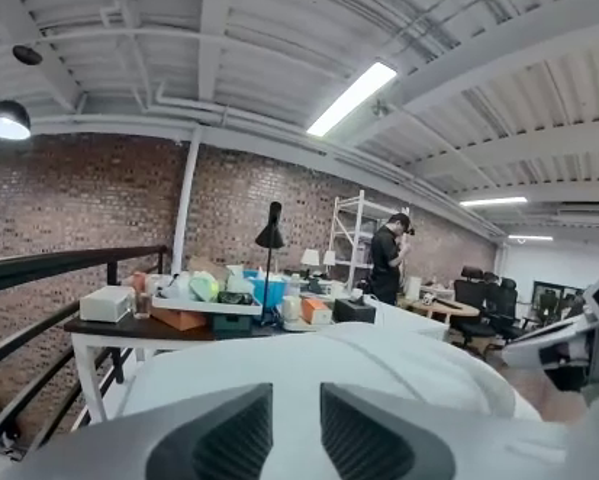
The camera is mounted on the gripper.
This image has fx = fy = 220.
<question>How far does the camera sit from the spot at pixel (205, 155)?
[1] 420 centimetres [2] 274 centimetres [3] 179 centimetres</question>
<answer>[2] 274 centimetres</answer>
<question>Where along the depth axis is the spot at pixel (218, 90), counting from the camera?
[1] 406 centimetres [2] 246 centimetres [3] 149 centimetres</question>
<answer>[2] 246 centimetres</answer>
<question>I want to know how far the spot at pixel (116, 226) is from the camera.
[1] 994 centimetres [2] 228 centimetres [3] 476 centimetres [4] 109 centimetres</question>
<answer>[2] 228 centimetres</answer>
